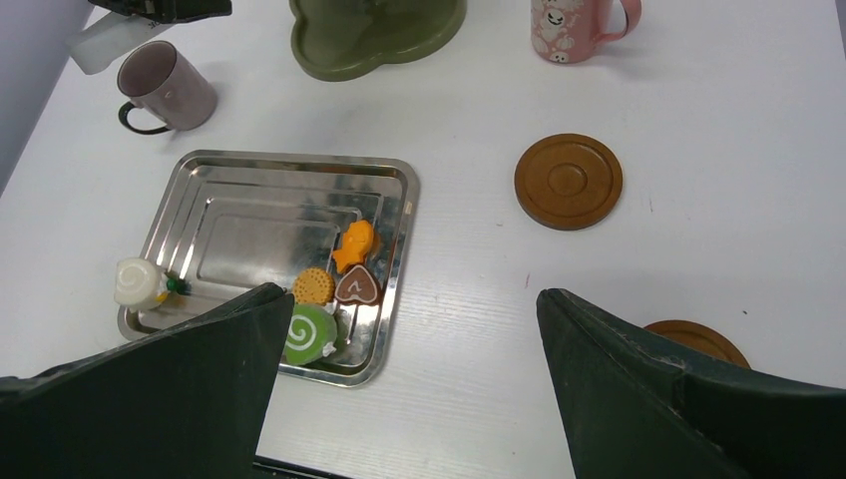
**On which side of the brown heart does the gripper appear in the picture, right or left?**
right

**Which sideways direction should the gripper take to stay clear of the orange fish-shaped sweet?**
right

